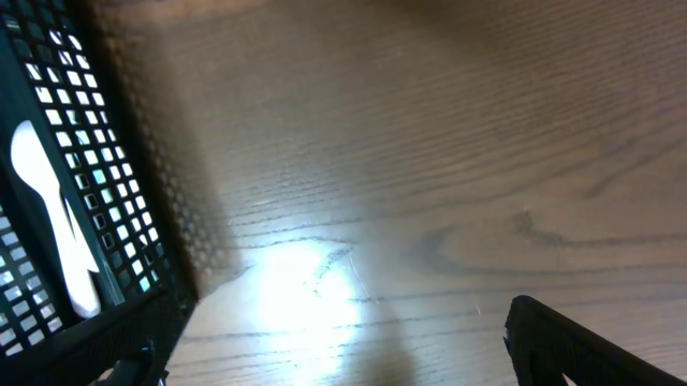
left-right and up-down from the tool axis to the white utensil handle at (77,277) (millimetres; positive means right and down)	(-208, 103)
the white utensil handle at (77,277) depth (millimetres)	271
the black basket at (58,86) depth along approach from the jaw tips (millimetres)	129
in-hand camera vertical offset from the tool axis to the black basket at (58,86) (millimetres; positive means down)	-44
